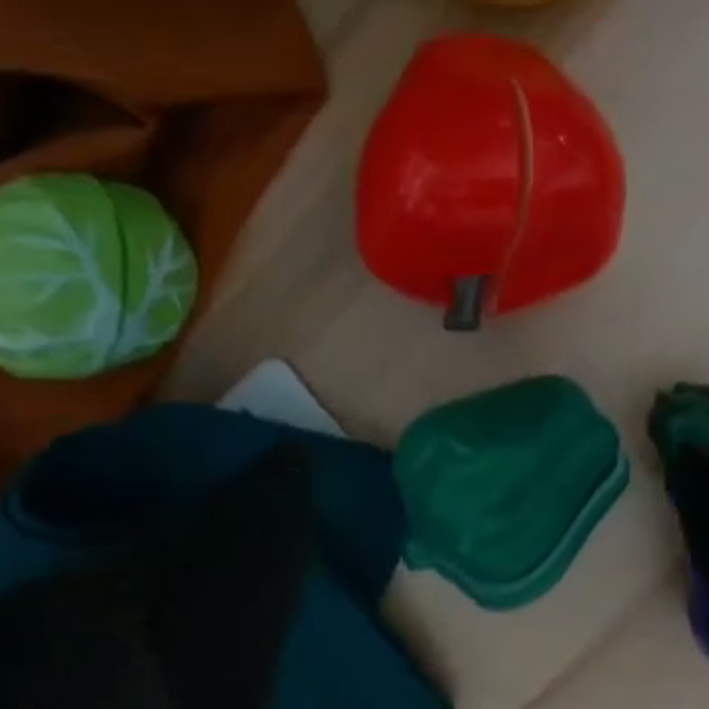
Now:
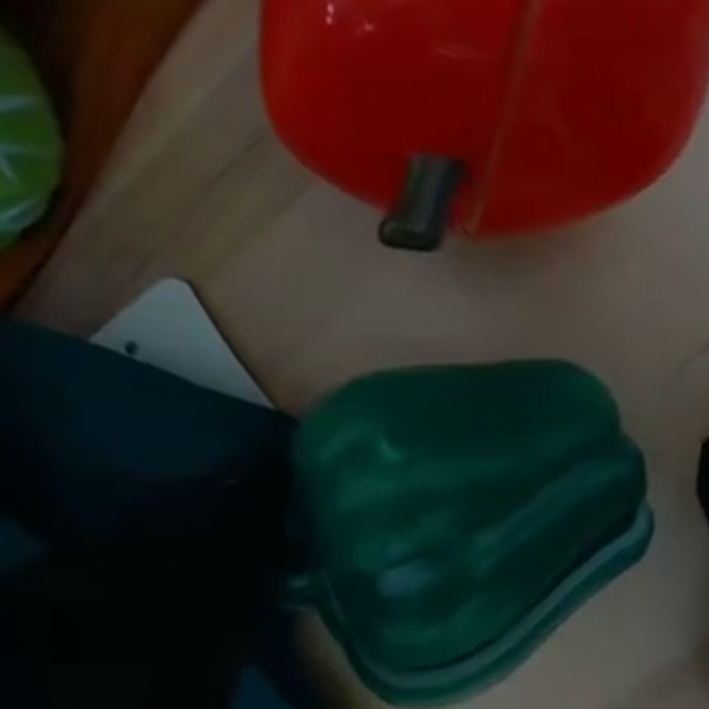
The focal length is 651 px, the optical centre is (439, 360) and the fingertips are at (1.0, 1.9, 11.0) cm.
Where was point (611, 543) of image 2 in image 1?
[603, 483]
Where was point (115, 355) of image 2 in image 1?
[244, 416]
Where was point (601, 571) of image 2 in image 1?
[600, 504]
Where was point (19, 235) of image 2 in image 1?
[166, 341]
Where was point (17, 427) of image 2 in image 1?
[177, 475]
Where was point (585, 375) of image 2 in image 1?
[570, 382]
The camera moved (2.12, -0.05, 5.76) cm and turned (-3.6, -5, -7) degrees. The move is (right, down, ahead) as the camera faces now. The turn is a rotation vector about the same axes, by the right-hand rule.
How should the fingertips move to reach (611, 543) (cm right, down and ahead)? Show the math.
Same point in image 1: (603, 483)
Lens distortion: small
With the camera's turn undone = (603, 483) rotated by (3.6, 5, 7) degrees = (648, 466)
Shift in y = 466 - 543 = -77 px
Pixels from centre = 466 - 360 = 106 px
Depth = (focal length · move down - pixels from centre · move ahead) / shift = (651 · (-0.05) - 106 · 5.76) / (-77) = (-32.55 - 610.56) / (-77) = -643.11 / (-77) = 8.4 cm
Right of the camera = (x - centre x) · depth / focal length = (611 - 439) · 8.4 / 651 = 2.2 cm
Down from the camera = (y - centre y) · depth / focal length = (543 - 360) · 8.4 / 651 = 2.4 cm
Offset = (right, down, depth) - fingertips = (2.2, 2.4, 8.4) - (1.0, 1.9, 11.0) = (1.2, 0.5, -2.6) cm
Would closing now pinch that exact spot? maybe
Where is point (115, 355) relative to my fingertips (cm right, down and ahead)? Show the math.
Same point in image 1: (244, 416)
Lens distortion: small
With the camera's turn undone = (244, 416) rotated by (3.6, 5, 7) degrees = (302, 354)
Shift in x = 302 - 115 = 187 px
Pixels from centre = 302 - 439 = -137 px
Depth = (focal length · move right - pixels from centre · move ahead) / shift = (651 · 2.12 - (-137) · 5.76) / 187 = (1380.12 - (-789.12)) / 187 = 2169.24 / 187 = 11.6 cm
Right of the camera = (x - centre x) · depth / focal length = (115 - 439) · 11.6 / 651 = -5.8 cm
Down from the camera = (y - centre y) · depth / focal length = (355 - 360) · 11.6 / 651 = -0.1 cm
Offset = (right, down, depth) - fingertips = (-5.8, -0.1, 11.6) - (1.0, 1.9, 11.0) = (-6.8, -2.0, 0.6) cm
Would closing now pinch that exact spot? no
